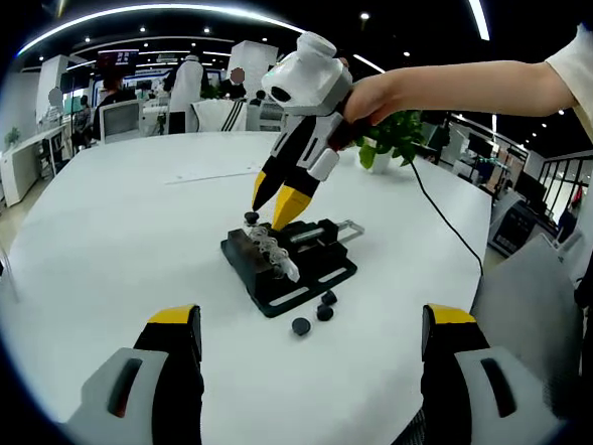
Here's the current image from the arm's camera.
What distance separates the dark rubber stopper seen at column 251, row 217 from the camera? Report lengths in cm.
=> 26.0 centimetres
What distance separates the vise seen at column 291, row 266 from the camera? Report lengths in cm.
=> 22.5 centimetres
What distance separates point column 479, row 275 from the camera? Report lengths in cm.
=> 32.9 centimetres
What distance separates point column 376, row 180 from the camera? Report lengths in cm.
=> 68.2 centimetres
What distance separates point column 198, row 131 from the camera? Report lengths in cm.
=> 101.8 centimetres
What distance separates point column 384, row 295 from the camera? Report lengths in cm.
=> 26.5 centimetres
